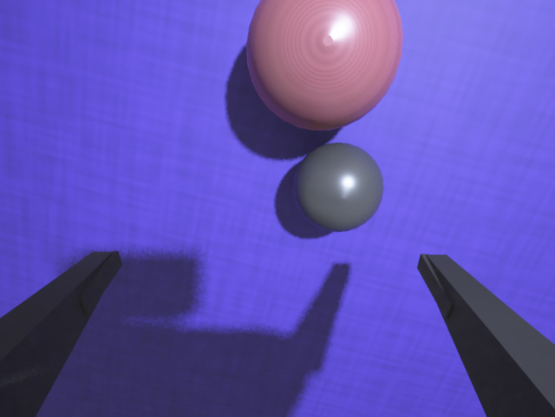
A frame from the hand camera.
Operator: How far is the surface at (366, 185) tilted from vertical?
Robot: 56 degrees
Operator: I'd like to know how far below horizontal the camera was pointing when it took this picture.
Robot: 71 degrees
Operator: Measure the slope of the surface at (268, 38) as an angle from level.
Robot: 39 degrees
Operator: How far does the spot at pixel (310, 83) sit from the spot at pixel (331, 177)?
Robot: 0.039 meters
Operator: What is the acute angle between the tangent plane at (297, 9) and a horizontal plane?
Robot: 24 degrees
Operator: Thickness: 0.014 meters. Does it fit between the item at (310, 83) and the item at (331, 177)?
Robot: no
